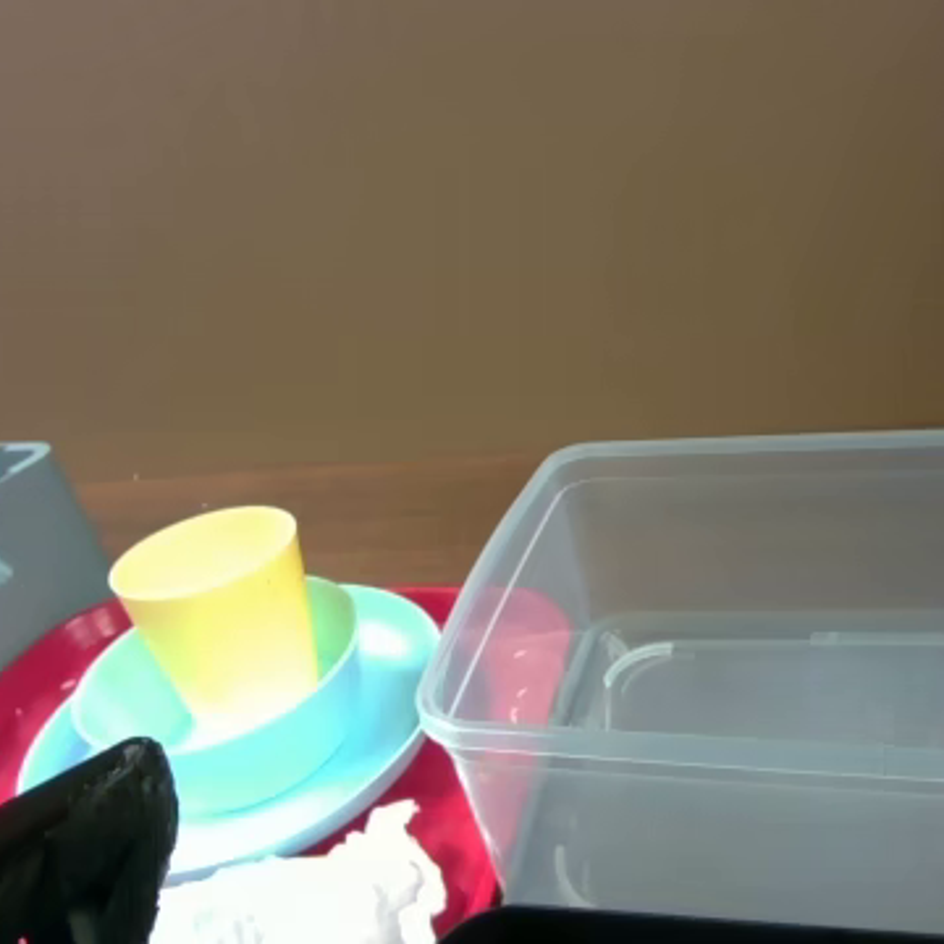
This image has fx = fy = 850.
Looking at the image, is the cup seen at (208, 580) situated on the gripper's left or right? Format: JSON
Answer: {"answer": "left"}
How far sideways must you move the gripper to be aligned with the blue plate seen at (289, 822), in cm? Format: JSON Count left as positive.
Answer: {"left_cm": 11.3}
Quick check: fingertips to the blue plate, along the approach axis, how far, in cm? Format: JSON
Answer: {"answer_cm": 16.6}
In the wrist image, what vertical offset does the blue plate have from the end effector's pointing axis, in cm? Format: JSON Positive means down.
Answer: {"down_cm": 18.6}
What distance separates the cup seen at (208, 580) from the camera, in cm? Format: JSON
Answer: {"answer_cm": 35.6}
